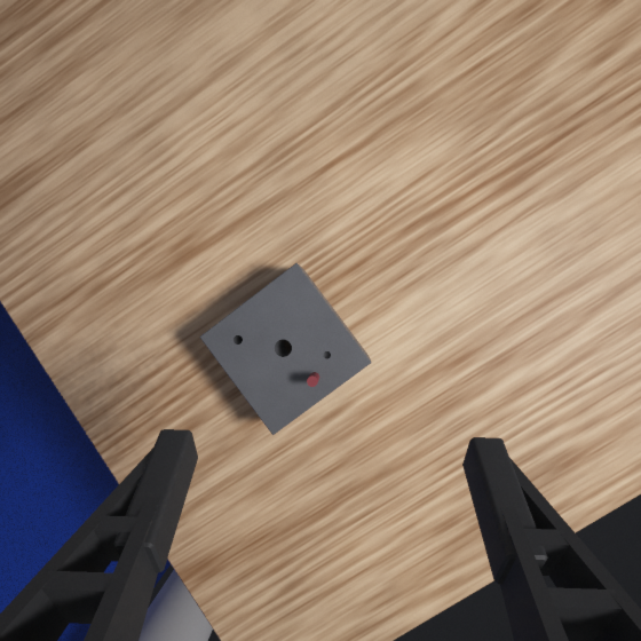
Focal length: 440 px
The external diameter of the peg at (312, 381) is 6 mm.
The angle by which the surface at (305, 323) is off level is 0°.
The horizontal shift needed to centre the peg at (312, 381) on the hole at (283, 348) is 26 mm.
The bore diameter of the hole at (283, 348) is 11 mm.
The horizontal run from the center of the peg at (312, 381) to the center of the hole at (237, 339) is 52 mm.
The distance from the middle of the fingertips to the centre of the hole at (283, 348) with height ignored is 36 mm.
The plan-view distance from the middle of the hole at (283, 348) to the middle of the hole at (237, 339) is 28 mm.
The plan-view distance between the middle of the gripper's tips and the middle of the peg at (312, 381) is 19 mm.
